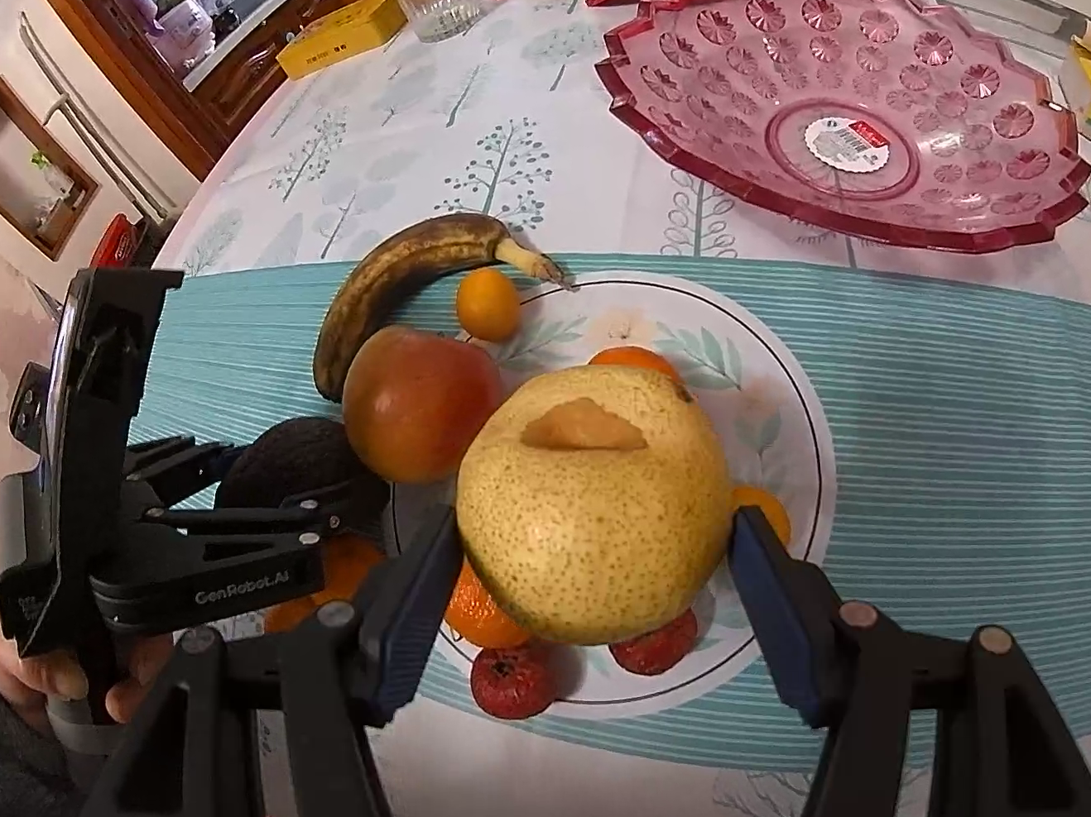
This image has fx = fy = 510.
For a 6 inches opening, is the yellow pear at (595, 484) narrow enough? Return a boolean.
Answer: True
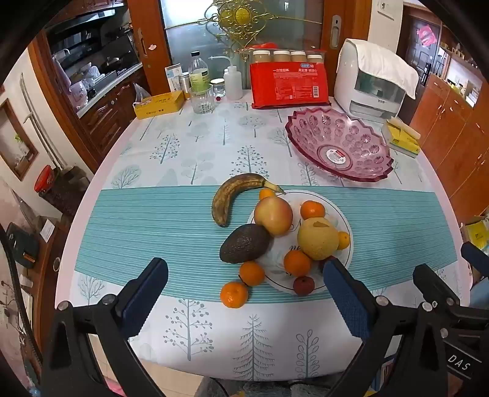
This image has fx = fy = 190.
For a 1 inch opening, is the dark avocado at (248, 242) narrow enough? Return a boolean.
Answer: False
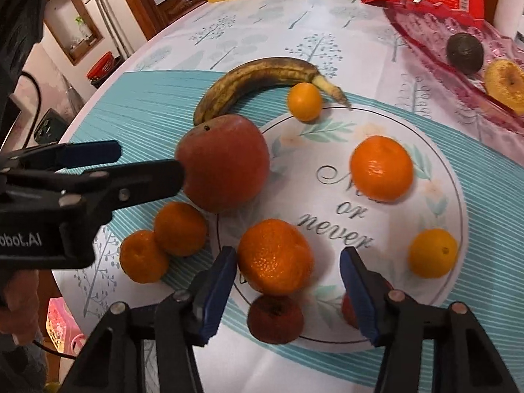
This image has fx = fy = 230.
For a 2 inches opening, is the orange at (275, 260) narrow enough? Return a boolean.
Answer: True
